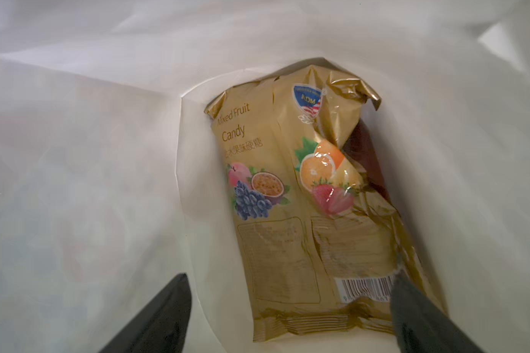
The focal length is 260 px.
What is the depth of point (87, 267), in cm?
18.9
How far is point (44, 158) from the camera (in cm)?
16.0
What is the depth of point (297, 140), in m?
0.221
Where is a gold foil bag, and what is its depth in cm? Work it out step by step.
Position in the image: (326, 246)
Edge pixels: (278, 76), (349, 328)
Span in the image = sqrt((349 - 278)^2 + (328 - 76)^2) = 262 px
Physical span: about 22.9 cm
Distance = focal length * physical span / span in the image = 260 * 22.9 / 262 = 22.7 cm
